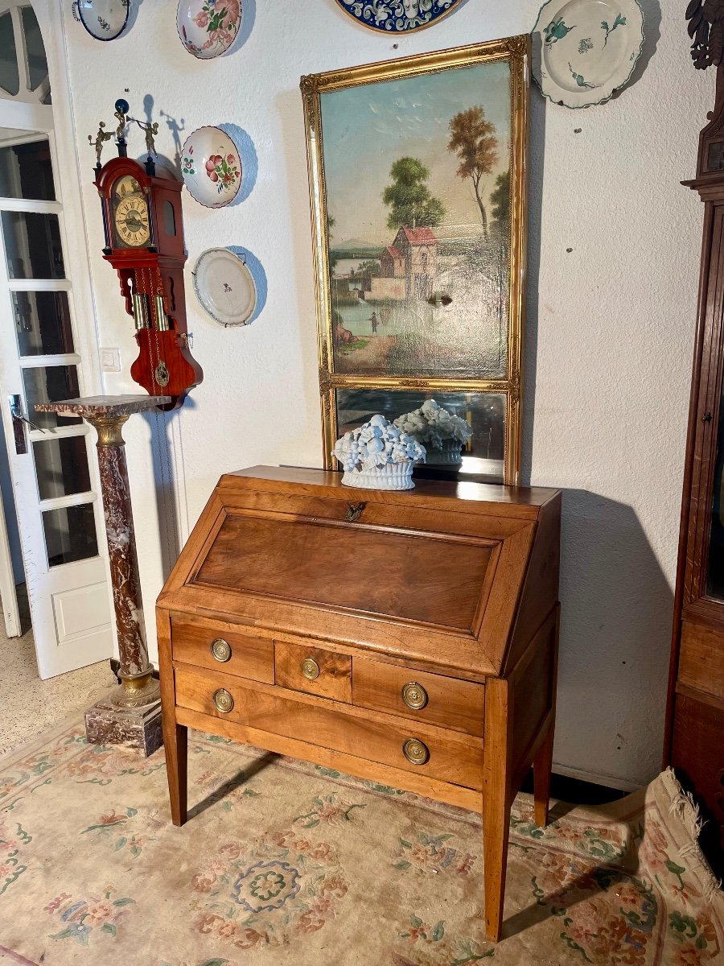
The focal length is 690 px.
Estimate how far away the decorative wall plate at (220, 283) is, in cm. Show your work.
Edges: (224, 248), (224, 327)
Actual span ≈ 31.2 cm
Span in the image = 327 - 248 = 79 px
Depth = focal length · actual span / span in the image = 690 · 31.2 / 79 = 272.5 cm
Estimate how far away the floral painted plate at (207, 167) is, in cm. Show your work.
Edges: (212, 126), (212, 209)
Actual span ≈ 30.9 cm
Span in the image = 209 - 126 = 83 px
Depth = focal length · actual span / span in the image = 690 · 30.9 / 83 = 256.9 cm
